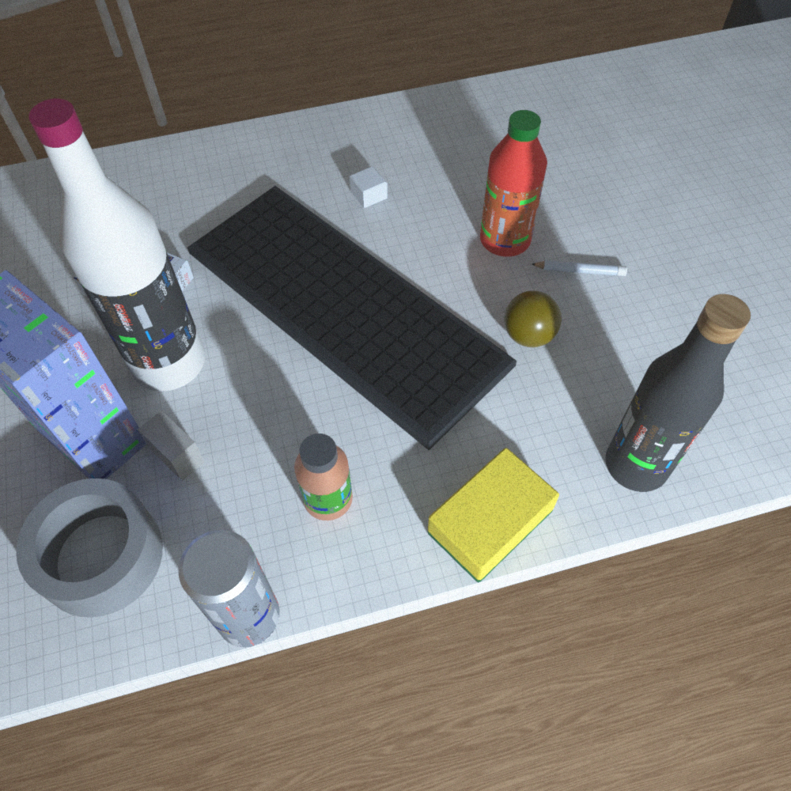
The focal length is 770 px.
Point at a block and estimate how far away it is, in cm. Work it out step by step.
Position in the image: (369, 187)
Opposite edges: (352, 193), (384, 180)
Size in pixels = √((384 - 352)² + (193 - 180)²) = 35 px
Physical size ≈ 3.9 cm
Distance from the camera = focal length × physical size / size in pixels = 770 × 3.9 / 35 = 85.8 cm
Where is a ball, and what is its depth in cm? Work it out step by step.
Position in the image: (532, 319)
Opposite edges: (512, 299), (552, 339)
Size in pixels = √((552 - 512)² + (339 - 299)²) = 57 px
Physical size ≈ 5.5 cm
Distance from the camera = focal length × physical size / size in pixels = 770 × 5.5 / 57 = 74.3 cm
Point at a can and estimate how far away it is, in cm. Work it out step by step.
Position in the image: (229, 587)
Opposite edges: (197, 605), (263, 573)
Size in pixels = √((263 - 197)² + (605 - 573)²) = 73 px
Physical size ≈ 5.0 cm
Distance from the camera = focal length × physical size / size in pixels = 770 × 5.0 / 73 = 52.7 cm
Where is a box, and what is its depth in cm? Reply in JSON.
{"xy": [62, 384], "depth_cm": 59.2}
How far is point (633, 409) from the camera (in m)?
0.629
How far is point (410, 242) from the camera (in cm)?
85.7
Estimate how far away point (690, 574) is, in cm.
155.3
